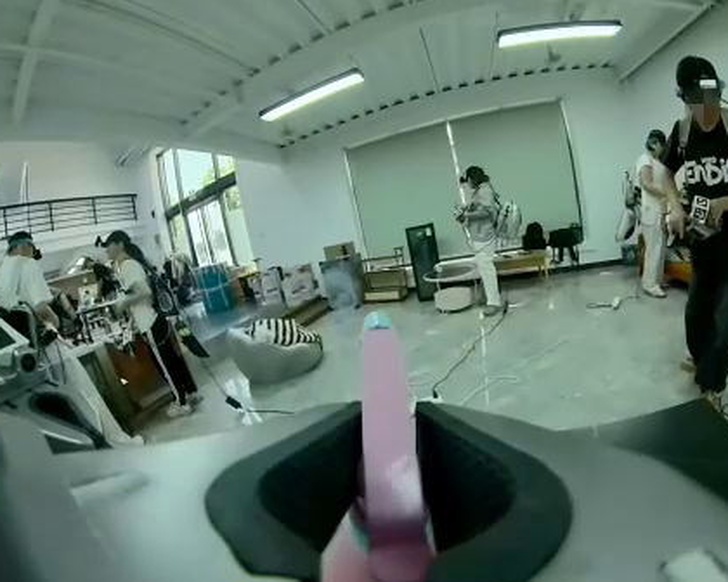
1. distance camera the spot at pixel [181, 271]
616.0 centimeters
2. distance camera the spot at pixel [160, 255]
657.3 centimeters
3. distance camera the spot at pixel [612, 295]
210.7 centimeters
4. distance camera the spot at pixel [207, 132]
286.4 centimeters
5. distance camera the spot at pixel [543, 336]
189.4 centimeters
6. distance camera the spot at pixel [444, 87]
299.9 centimeters
